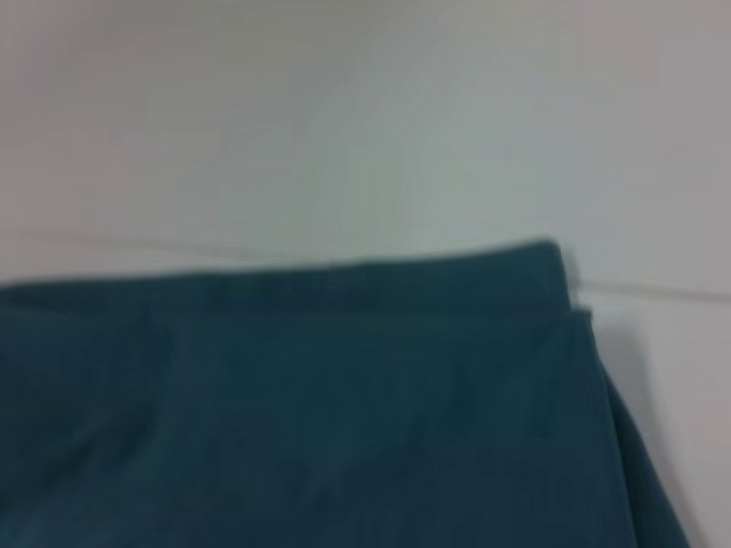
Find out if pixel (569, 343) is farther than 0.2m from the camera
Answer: yes
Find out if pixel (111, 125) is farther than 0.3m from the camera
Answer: yes
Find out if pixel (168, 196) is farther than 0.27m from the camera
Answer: yes
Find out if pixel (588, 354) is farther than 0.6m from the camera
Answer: no
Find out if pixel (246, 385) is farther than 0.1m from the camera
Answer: yes
